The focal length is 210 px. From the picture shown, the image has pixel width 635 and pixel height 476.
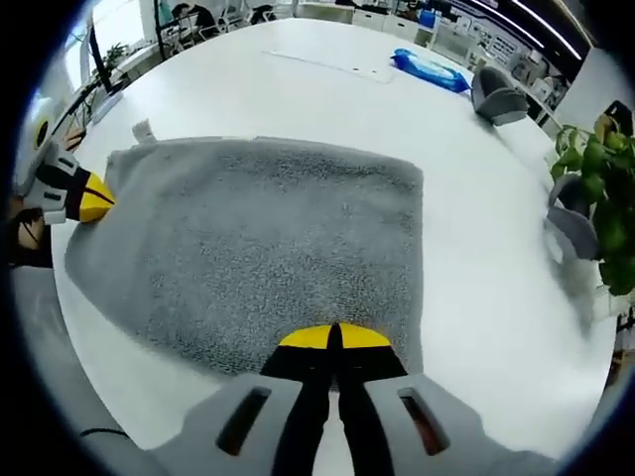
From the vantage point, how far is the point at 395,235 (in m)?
0.136

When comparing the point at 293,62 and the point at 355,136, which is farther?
the point at 293,62

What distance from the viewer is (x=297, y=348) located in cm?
7.9

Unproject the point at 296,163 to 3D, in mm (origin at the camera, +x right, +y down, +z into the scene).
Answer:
(-24, -52, 151)

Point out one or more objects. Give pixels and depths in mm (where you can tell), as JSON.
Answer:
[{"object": "towel", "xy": [268, 238], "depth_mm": 131}, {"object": "tag", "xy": [144, 131]}, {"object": "flat white strip", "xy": [332, 64], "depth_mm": 287}]

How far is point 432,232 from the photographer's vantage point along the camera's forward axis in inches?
6.31

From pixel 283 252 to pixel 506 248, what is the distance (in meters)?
0.221

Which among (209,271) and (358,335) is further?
(209,271)

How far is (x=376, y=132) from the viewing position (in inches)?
8.10

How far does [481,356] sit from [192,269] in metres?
0.234

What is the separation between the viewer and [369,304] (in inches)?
4.61

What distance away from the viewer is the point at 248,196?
14.1 centimetres

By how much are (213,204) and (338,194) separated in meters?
0.092

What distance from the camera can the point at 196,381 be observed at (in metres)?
0.095

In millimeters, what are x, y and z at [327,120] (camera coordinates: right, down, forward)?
(-1, -122, 207)

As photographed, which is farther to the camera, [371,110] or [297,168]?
[371,110]

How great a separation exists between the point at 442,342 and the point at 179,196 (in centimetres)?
23.4

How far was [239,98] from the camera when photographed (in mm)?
220
